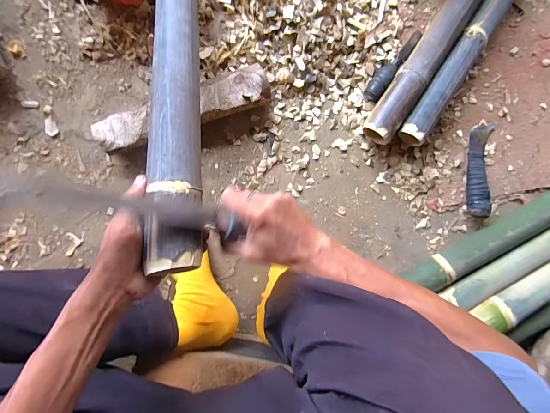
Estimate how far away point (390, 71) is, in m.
0.628
